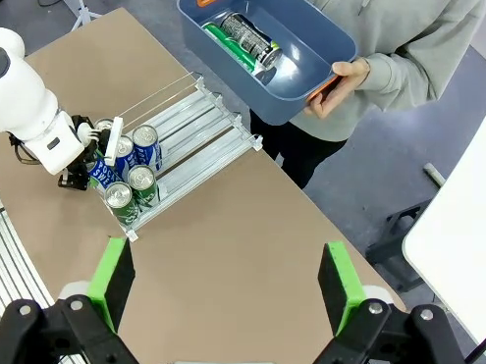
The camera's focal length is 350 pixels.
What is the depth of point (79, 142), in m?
0.497
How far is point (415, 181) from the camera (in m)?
1.869
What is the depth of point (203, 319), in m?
0.660
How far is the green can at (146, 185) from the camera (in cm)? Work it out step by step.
Actual size ≈ 4.6 cm
Endpoints: (133, 190), (156, 182)
Size in the image = √((156 − 133)² + (190 − 182)²) = 24 px
Distance from the camera = focal length × actual size ÷ size in the image = 350 × 4.6 ÷ 24 = 67.1 cm
